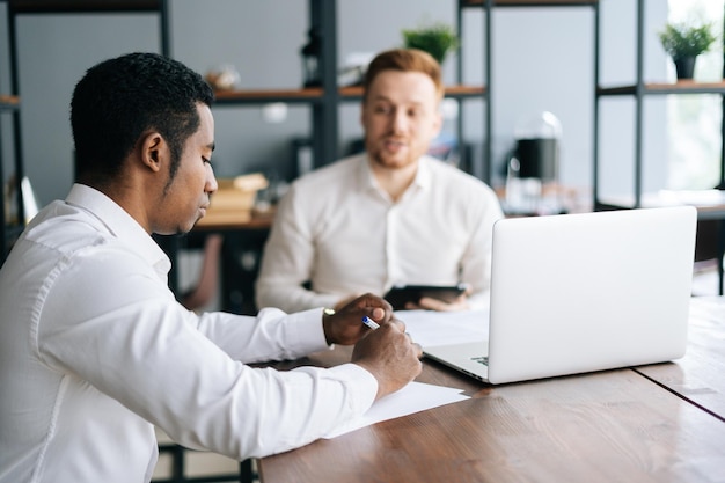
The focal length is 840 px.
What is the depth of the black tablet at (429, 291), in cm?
193.4
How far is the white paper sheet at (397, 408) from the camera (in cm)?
127.3
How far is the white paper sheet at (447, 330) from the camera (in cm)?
173.3
